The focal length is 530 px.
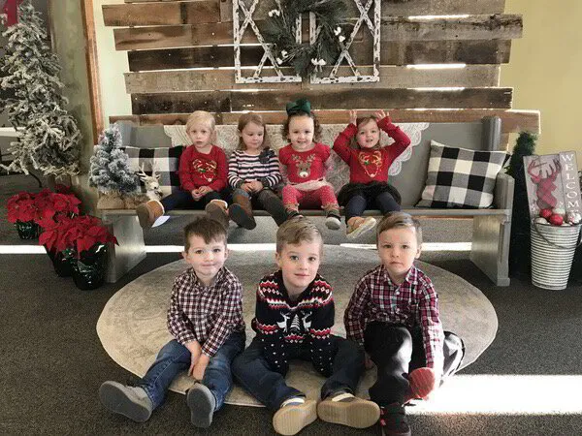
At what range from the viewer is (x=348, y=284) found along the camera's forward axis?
3102mm

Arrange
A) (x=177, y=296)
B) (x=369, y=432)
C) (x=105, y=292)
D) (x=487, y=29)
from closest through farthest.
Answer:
(x=369, y=432), (x=177, y=296), (x=105, y=292), (x=487, y=29)

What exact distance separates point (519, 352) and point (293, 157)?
163 cm

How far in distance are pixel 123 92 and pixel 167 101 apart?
0.89 meters

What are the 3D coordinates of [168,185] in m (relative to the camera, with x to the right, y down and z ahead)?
(-0.79, -0.21, 3.39)

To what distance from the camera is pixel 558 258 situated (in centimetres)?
296

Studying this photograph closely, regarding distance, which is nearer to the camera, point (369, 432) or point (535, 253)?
point (369, 432)

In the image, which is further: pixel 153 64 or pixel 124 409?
pixel 153 64

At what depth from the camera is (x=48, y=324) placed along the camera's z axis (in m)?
2.60

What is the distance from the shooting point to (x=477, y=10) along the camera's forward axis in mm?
3986

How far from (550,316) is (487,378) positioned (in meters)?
0.81

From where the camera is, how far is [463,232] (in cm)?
428

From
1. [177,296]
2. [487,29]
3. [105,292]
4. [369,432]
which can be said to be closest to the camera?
[369,432]

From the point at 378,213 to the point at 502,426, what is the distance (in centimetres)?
140

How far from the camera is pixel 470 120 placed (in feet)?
13.7

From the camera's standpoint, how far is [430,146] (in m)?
3.44

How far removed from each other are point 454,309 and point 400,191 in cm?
98

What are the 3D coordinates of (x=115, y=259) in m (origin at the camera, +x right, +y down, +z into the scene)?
(-1.06, 0.25, 3.19)

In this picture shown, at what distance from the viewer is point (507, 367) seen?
2131 mm

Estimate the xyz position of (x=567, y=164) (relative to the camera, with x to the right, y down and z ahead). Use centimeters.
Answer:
(158, -31, 302)

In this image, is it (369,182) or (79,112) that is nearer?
(369,182)

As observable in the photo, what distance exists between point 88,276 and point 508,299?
2343mm

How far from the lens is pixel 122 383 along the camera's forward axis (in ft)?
6.74
